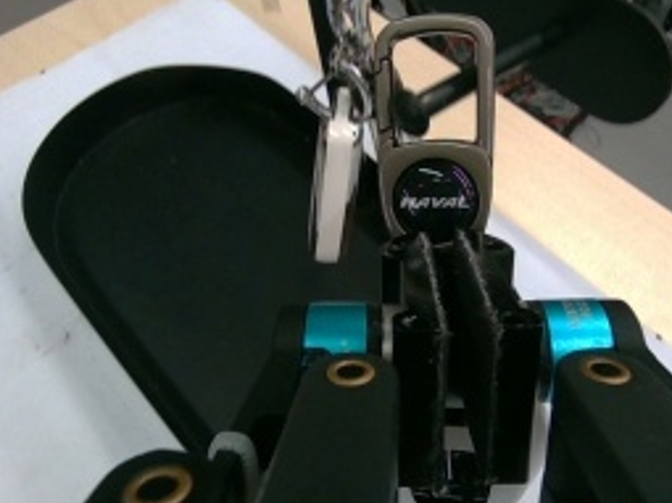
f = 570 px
### Which has the larger distance to the camera, the black oval tray at pixel [151, 209] or the spot at pixel [80, 454]?
The black oval tray at pixel [151, 209]

### What's nearer the camera in this picture, the spot at pixel [662, 341] or the spot at pixel [636, 214]?
The spot at pixel [662, 341]

### In terms of depth, which comes first from the camera: the spot at pixel [93, 370] or the spot at pixel [317, 330]?
The spot at pixel [317, 330]

### Which is closer to where the photo was taken from, the spot at pixel [309, 343] or the spot at pixel [602, 193]?
The spot at pixel [309, 343]

